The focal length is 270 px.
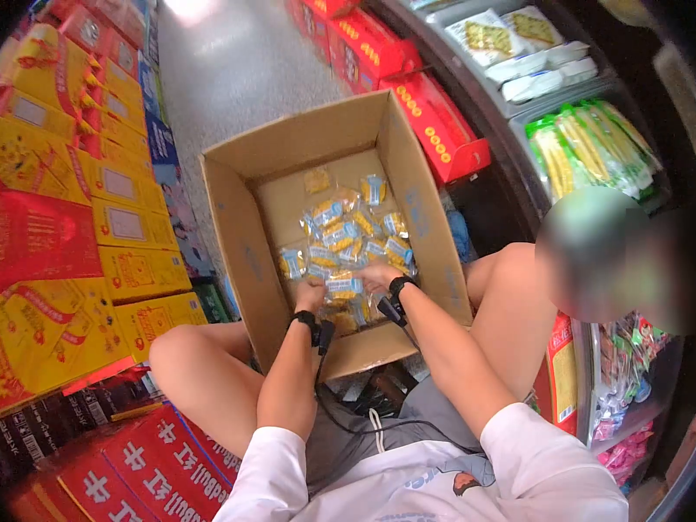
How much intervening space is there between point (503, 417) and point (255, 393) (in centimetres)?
32.1

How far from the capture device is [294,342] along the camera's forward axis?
409 mm

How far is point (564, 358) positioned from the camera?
37.6cm

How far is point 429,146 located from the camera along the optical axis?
524 mm

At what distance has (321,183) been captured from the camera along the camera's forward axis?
0.778 metres

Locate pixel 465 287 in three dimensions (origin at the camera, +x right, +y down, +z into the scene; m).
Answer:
(0.229, 0.049, 0.485)

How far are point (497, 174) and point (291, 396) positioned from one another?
61.3cm

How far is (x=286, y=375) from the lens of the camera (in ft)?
1.120

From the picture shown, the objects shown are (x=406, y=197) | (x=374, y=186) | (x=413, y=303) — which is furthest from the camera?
(x=374, y=186)

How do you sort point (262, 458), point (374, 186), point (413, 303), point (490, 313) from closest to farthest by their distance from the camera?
point (262, 458)
point (490, 313)
point (413, 303)
point (374, 186)

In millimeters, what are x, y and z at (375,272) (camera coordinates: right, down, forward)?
(60, 25, 573)

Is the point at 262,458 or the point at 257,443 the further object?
the point at 257,443

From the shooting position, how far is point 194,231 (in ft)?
2.524

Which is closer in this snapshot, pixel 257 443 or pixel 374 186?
pixel 257 443

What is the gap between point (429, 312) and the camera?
0.398 metres

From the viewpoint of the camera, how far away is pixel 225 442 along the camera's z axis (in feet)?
0.907

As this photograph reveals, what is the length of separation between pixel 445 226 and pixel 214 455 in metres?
0.629

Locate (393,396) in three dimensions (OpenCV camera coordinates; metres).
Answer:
(0.099, 0.287, 0.512)

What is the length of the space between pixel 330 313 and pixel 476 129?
619 mm

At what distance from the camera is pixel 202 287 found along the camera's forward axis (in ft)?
2.333

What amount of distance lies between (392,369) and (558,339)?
50.6 cm

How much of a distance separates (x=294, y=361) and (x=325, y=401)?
137 mm

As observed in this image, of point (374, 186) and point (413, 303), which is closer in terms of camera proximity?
point (413, 303)
